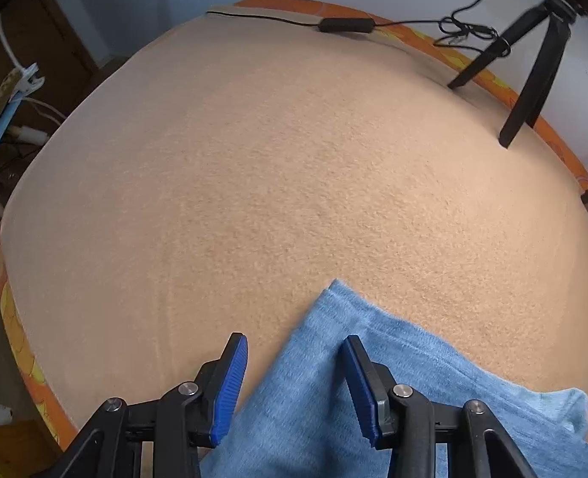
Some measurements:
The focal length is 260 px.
Q1. Tell me the distance between the camera and the blanket at (x=268, y=167). In mm, please. Answer in a sentence.
A1. In camera coordinates, the blanket at (x=268, y=167) has a depth of 176 millimeters.

Q2. What is the depth value of the pants at (x=332, y=423)? In mm, please. Answer in a sentence.
A2. The distance from the camera to the pants at (x=332, y=423) is 109 millimeters.

Q3. In this image, is the spot at pixel (x=124, y=121) over 500 millimeters away from the camera? Yes or no?
A3. no

